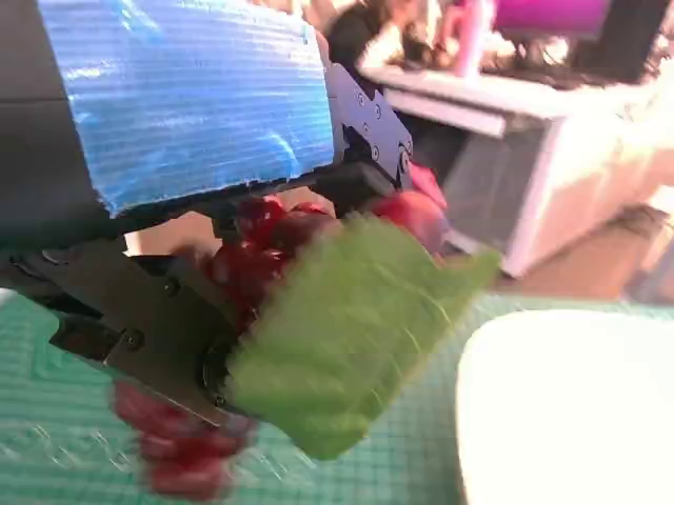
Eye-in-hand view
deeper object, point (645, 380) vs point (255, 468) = point (645, 380)
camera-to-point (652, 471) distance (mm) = 233
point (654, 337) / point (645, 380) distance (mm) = 30
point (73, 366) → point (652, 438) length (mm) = 369
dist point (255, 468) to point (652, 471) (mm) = 224
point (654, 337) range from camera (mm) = 276
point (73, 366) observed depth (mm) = 267
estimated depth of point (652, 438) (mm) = 253
